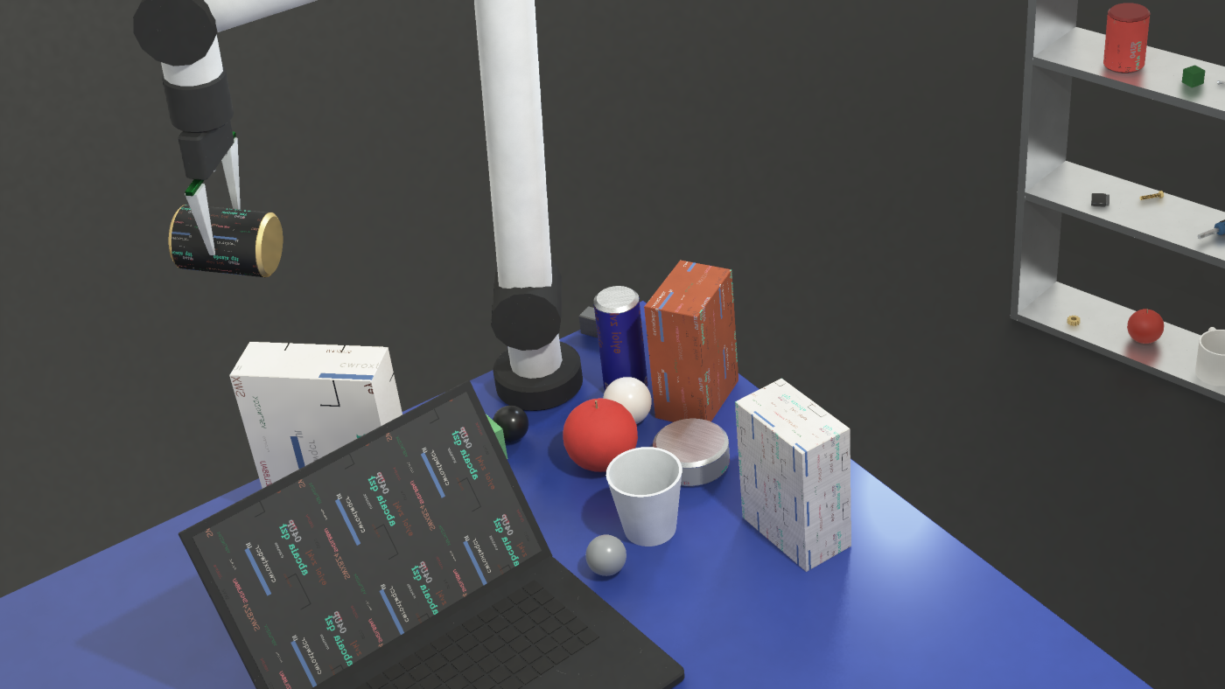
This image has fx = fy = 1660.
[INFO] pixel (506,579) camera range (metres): 1.73
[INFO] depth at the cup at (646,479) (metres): 1.80
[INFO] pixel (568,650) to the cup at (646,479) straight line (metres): 0.23
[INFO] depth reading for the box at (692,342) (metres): 1.85
